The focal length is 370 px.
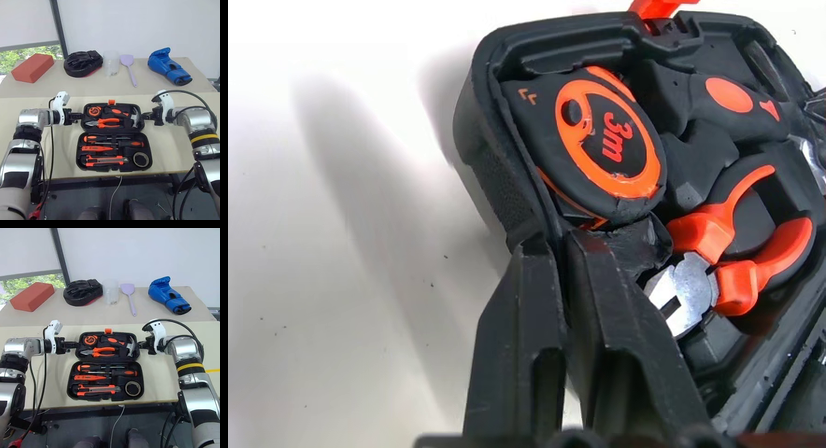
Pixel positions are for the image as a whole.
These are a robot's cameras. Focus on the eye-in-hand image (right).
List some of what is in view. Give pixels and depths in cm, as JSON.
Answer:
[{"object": "tape measure", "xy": [607, 140], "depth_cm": 11.7}]

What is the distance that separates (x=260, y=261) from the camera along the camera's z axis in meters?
0.092

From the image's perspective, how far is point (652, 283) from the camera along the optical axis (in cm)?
12.2

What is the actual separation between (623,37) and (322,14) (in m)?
0.108

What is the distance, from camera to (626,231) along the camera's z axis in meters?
0.119

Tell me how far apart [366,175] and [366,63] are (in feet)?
0.133

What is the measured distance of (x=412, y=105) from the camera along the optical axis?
123 millimetres

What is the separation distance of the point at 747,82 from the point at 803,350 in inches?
5.21

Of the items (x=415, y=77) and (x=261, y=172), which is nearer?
(x=261, y=172)

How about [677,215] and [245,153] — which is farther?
[677,215]

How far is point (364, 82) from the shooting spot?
11.9cm

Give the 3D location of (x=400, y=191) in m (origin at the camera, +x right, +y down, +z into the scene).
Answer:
(-0.038, -0.010, 0.113)

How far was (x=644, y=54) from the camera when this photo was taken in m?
0.149

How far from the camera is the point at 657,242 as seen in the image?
12.4cm

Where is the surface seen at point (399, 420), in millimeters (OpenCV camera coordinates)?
(-32, 49, 92)

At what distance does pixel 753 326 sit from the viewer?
0.435ft

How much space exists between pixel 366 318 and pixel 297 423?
0.027 m

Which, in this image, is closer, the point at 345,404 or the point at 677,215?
the point at 345,404
